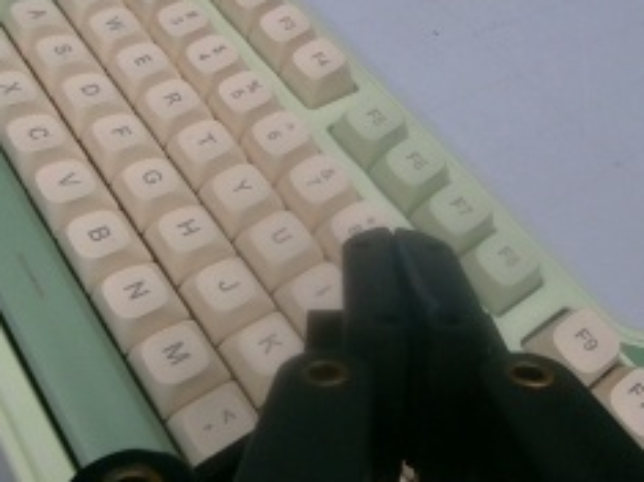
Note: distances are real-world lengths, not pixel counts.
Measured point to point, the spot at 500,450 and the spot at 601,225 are 0.180 meters apart.
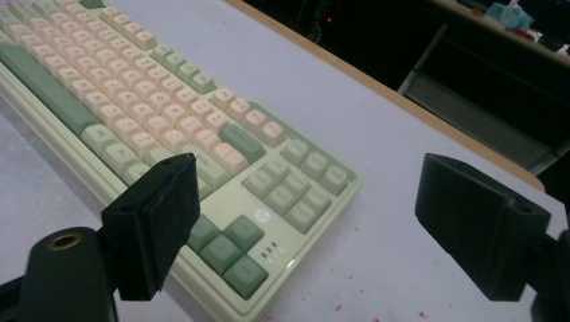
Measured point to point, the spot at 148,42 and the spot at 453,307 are 0.358 meters apart.
